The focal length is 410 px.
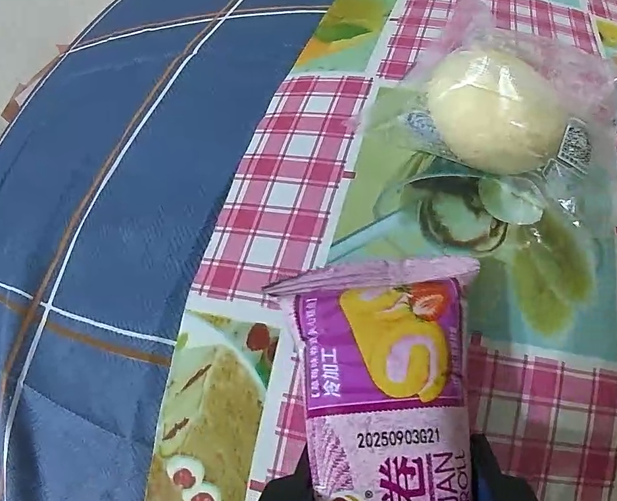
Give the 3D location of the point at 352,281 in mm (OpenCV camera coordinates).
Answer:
(12, 8, 110)

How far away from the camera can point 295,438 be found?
0.405ft

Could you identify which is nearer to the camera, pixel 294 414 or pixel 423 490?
pixel 423 490

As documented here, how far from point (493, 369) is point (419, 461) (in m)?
0.055

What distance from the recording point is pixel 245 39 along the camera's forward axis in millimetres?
236

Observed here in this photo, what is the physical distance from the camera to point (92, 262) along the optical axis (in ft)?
0.585

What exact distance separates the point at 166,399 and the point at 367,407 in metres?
0.088

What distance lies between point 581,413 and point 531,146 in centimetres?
9.4

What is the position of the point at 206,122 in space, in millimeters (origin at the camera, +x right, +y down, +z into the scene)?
(-55, -68, 202)

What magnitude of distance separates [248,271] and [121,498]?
104mm

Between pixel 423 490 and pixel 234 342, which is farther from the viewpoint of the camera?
pixel 234 342

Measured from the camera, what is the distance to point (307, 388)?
96mm

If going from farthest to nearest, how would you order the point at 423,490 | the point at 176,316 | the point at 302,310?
the point at 176,316 → the point at 302,310 → the point at 423,490

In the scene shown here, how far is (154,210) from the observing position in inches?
7.17

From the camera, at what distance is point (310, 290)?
0.111 meters

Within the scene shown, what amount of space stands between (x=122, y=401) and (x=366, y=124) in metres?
0.156

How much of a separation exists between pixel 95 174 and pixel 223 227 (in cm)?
10.4

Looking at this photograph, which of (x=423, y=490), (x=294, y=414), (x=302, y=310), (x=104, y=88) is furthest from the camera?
(x=104, y=88)

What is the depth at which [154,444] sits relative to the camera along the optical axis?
0.436ft

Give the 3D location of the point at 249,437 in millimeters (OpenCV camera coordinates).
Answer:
(-22, 62, 127)

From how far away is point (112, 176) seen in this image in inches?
7.97

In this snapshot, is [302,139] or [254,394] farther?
[302,139]

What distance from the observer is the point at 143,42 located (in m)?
0.274
